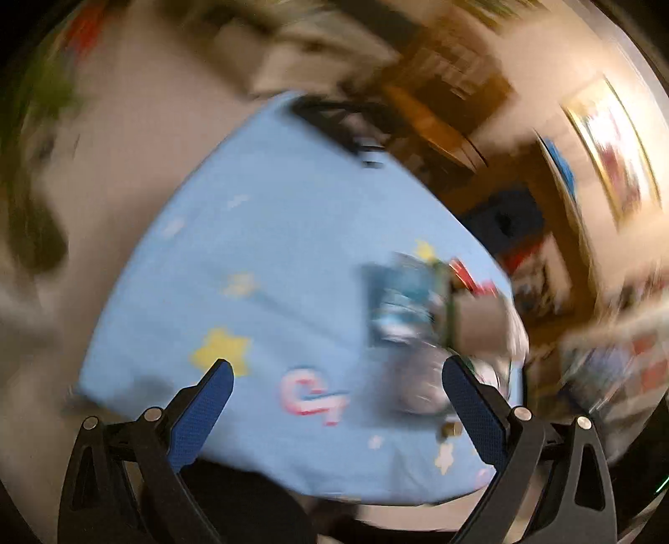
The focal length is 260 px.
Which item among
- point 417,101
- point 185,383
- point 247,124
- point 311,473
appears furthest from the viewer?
point 417,101

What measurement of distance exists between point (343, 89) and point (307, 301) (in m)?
1.680

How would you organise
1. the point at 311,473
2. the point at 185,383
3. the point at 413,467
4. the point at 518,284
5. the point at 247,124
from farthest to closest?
the point at 518,284 > the point at 247,124 > the point at 413,467 > the point at 311,473 > the point at 185,383

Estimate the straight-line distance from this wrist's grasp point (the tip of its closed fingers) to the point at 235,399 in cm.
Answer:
6.7

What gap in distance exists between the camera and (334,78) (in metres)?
1.087

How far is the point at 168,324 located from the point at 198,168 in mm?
124

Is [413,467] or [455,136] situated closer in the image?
[413,467]

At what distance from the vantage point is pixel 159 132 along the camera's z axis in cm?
60.0

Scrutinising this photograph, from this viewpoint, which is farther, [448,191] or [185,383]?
[448,191]

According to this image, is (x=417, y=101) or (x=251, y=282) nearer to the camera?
(x=251, y=282)

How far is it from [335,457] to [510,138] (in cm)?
242.2

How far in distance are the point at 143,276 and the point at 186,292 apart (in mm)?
30

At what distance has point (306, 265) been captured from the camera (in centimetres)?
19.4

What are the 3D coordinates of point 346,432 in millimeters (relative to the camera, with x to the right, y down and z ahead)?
(8, 104, 165)

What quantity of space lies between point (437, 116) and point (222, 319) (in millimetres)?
1359

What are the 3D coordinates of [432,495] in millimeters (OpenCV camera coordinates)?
(98, 212, 185)

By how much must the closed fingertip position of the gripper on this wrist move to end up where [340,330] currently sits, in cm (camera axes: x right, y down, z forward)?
(0.3, -0.2, 6.2)

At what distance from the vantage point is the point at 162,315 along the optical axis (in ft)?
0.403

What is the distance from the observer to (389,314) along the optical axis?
22.0cm

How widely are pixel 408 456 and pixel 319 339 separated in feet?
0.451

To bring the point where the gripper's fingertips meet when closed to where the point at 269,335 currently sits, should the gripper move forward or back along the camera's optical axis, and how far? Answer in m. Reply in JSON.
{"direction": "forward", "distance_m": 0.029}

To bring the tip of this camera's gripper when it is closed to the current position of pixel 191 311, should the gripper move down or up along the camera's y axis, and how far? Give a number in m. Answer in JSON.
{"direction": "up", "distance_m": 0.021}

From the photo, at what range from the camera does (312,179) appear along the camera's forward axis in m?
0.232

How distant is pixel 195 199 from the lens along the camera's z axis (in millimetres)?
157

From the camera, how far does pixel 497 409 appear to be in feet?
0.212

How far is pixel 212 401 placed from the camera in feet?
0.278

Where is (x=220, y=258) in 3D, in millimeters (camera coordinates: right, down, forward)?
(-76, -19, 156)
